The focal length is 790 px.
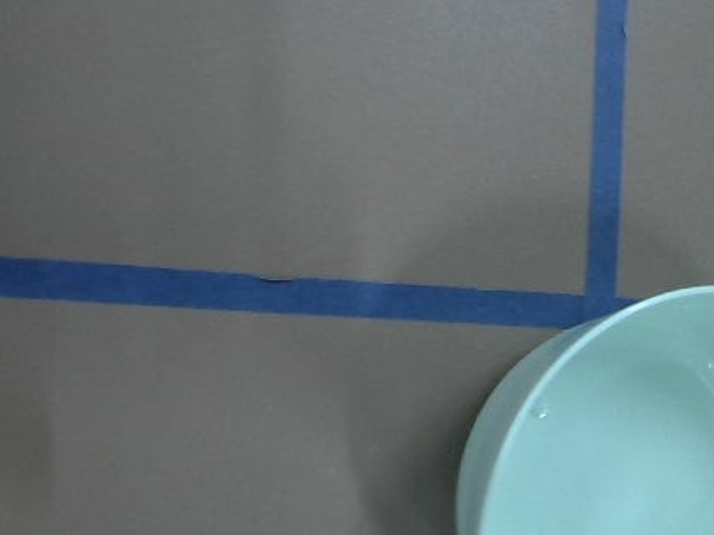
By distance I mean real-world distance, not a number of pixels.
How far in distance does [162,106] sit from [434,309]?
90 millimetres

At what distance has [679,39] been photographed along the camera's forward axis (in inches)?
9.19

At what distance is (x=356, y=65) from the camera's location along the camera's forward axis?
0.21 m

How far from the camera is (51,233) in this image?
7.76 inches

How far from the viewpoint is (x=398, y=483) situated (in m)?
0.21

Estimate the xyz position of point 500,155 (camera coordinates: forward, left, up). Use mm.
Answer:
(222, -40, 32)

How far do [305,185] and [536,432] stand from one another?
0.09m

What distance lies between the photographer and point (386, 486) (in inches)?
8.43

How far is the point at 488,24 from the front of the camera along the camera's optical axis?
0.726 feet

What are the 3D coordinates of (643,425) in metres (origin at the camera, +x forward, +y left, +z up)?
(0.225, -0.082, -0.045)

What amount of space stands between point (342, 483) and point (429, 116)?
0.10 metres

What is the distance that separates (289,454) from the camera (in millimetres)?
209

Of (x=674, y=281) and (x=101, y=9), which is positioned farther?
(x=674, y=281)

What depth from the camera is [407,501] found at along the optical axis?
0.706ft

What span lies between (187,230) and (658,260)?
13.5 centimetres

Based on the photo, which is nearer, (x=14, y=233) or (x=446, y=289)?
(x=14, y=233)

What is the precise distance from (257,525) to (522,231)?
10.8 centimetres

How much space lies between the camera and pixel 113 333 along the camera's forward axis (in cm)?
20.0

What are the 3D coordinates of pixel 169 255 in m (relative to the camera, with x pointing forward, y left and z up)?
(0.203, 0.048, 0.003)

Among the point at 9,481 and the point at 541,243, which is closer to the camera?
the point at 9,481

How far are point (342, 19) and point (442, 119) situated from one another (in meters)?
0.04
